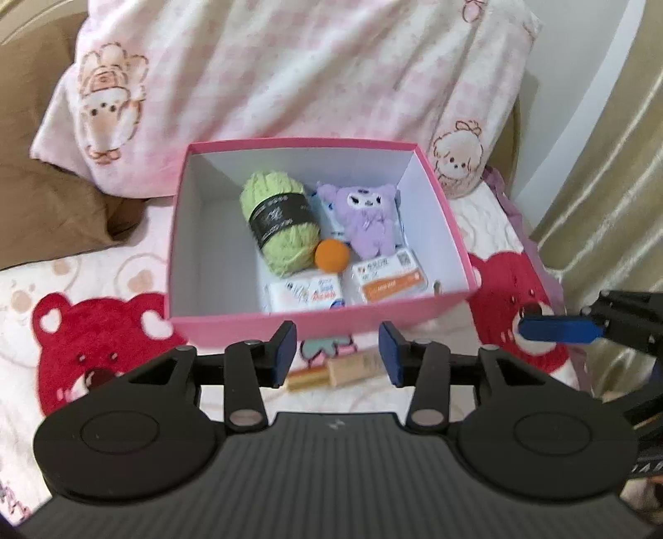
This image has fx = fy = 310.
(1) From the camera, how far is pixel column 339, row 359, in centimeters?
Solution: 30.4
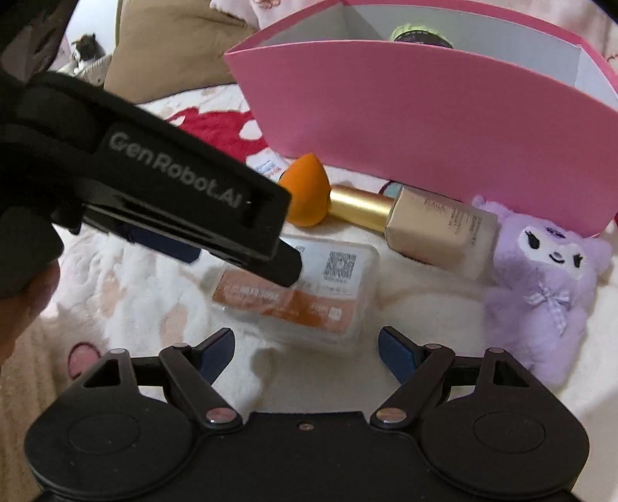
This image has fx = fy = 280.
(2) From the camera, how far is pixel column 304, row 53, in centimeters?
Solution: 13.4
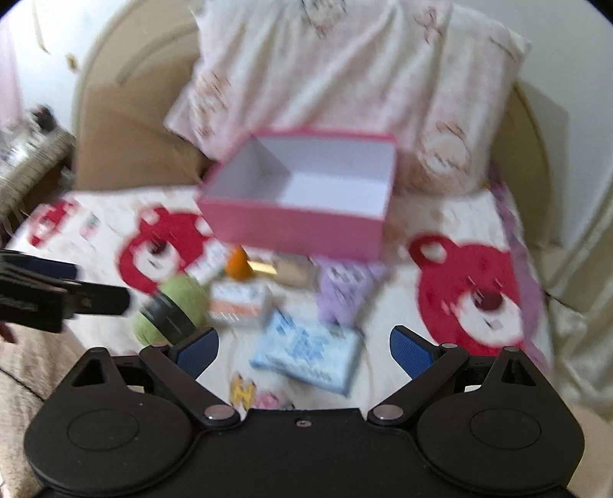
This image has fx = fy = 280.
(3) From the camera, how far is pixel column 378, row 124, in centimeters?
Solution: 43.5
